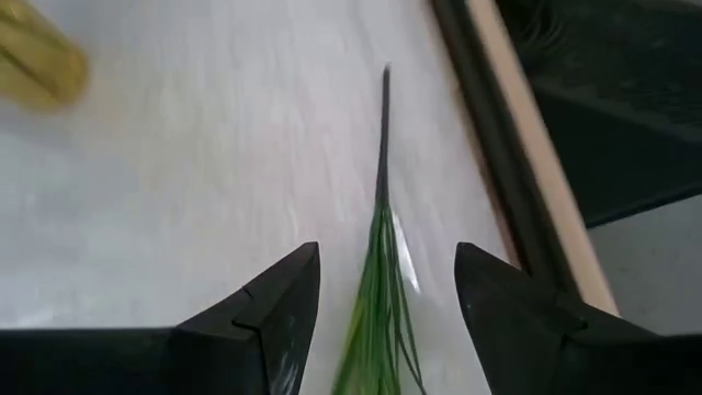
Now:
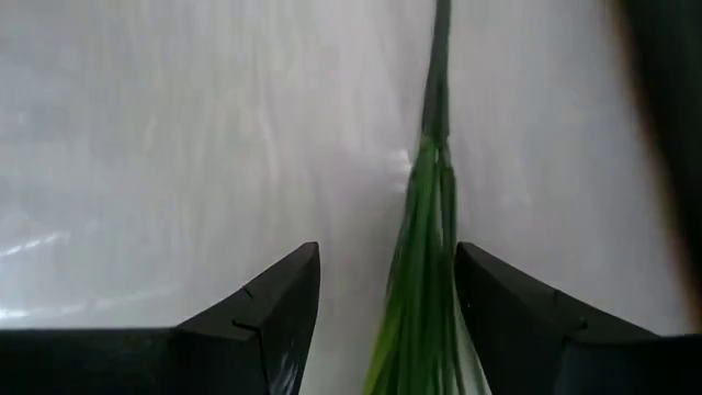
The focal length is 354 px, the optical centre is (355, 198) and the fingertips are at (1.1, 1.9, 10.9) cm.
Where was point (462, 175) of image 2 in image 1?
[400, 228]
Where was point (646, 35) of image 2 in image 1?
[488, 153]
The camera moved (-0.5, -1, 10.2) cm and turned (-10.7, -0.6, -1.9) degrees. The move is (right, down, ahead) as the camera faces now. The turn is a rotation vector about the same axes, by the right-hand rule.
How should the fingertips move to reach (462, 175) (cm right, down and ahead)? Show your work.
Same point in image 1: (400, 228)
Lens distortion: small
With the camera's turn undone = (400, 228) rotated by (10.7, 0.6, 1.9) degrees = (404, 163)
Shift in x = 404 - 462 = -58 px
Pixels from centre = 404 - 355 = 49 px
Depth = (focal length × move right - pixels from centre × move ahead) / shift = (354 × (-0.5) - 49 × 10.2) / (-58) = (-177 - 499.8) / (-58) = -676.8 / (-58) = 11.7 cm
Right of the camera = (x - centre x) × depth / focal length = (462 - 355) × 11.7 / 354 = 3.5 cm
Down from the camera = (y - centre y) × depth / focal length = (175 - 198) × 11.7 / 354 = -0.8 cm
From the fingertips = (right, down, depth) - fingertips = (3.5, -0.8, 11.7) - (1.1, 1.9, 10.9) = (2.4, -2.7, 0.8) cm
Between the fingers? no
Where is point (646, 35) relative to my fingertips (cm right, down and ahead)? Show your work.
Same point in image 1: (488, 153)
Lens distortion: small
With the camera's turn undone = (488, 153) rotated by (10.7, 0.6, 1.9) degrees = (501, 88)
Shift in x = 501 - 646 = -145 px
Pixels from centre = 501 - 355 = 146 px
Depth = (focal length × move right - pixels from centre × move ahead) / shift = (354 × (-0.5) - 146 × 10.2) / (-145) = (-177 - 1489.2) / (-145) = -1666.2 / (-145) = 11.5 cm
Right of the camera ≈ 9.6 cm
Down from the camera ≈ -5.4 cm
From the fingertips = (right, down, depth) - fingertips = (9.6, -5.4, 11.5) - (1.1, 1.9, 10.9) = (8.5, -7.3, 0.6) cm
Between the fingers? no
